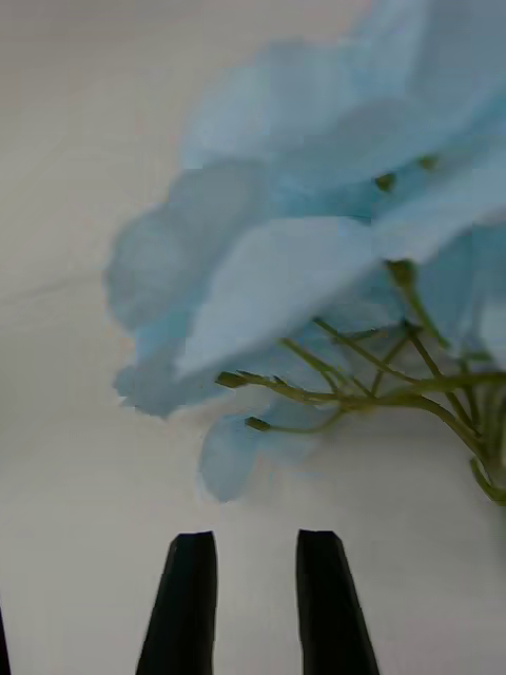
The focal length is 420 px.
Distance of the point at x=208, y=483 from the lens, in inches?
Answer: It's about 6.9 in away.
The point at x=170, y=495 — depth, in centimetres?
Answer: It's about 18.7 cm away.
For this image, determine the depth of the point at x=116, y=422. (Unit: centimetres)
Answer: 20.1 cm or so.
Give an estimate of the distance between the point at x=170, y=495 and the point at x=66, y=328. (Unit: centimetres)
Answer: The distance is about 10.0 cm.
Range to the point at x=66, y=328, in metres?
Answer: It's roughly 0.214 m from the lens.
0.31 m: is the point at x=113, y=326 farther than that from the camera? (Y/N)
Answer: N
